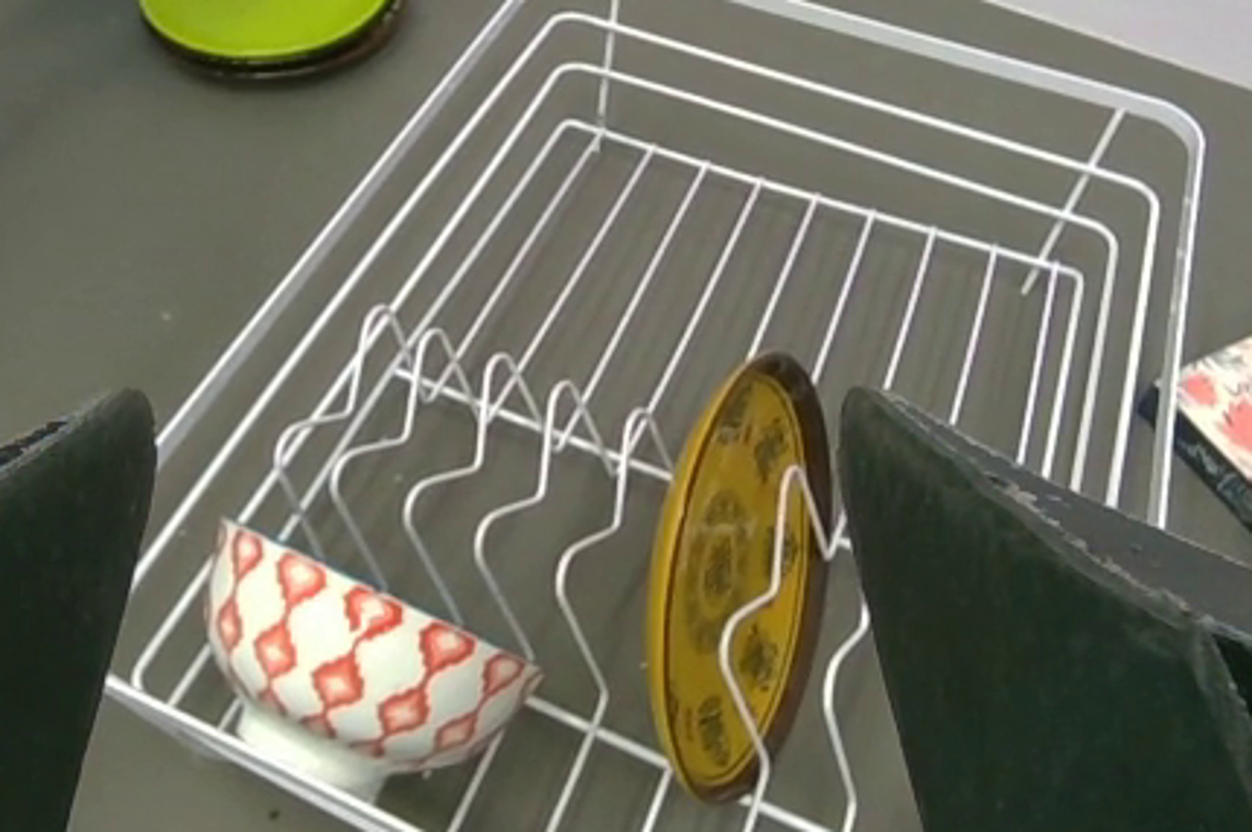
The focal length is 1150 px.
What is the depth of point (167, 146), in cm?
62.9
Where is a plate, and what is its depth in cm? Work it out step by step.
Pixel: (761, 429)
Endpoints: (721, 797), (755, 359)
Apparent span = sqrt((755 - 721)^2 + (797 - 359)^2) = 439 px
Actual span: about 14.3 cm
Depth = focal length * actual span / apparent span = 1150 * 14.3 / 439 = 37.5 cm
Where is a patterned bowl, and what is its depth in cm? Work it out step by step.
Pixel: (359, 690)
Endpoints: (208, 620), (480, 747)
Apparent span = sqrt((480 - 208)^2 + (747 - 620)^2) = 300 px
Actual span: about 9.0 cm
Depth = focal length * actual span / apparent span = 1150 * 9.0 / 300 = 34.5 cm
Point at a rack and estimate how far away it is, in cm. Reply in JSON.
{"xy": [676, 173], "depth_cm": 62.3}
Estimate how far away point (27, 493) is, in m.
0.110
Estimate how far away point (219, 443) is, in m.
0.505
